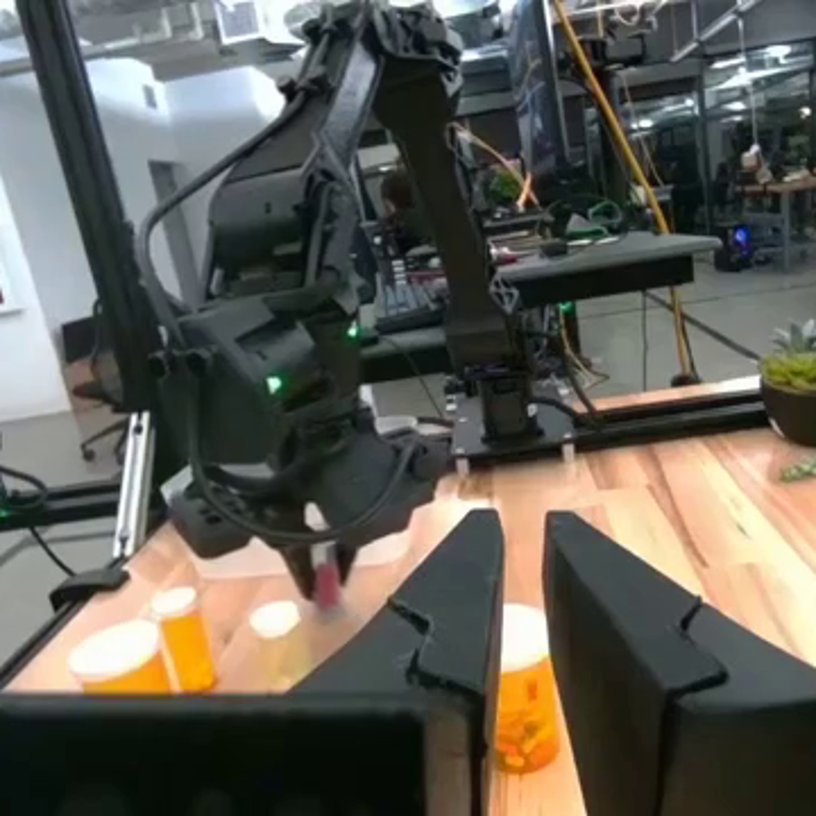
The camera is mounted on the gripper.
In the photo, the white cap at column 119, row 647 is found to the left of the gripper.
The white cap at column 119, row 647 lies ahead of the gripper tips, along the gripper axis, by 0.226 m.
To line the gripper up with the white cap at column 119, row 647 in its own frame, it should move 0.195 m left and 0.200 m down.
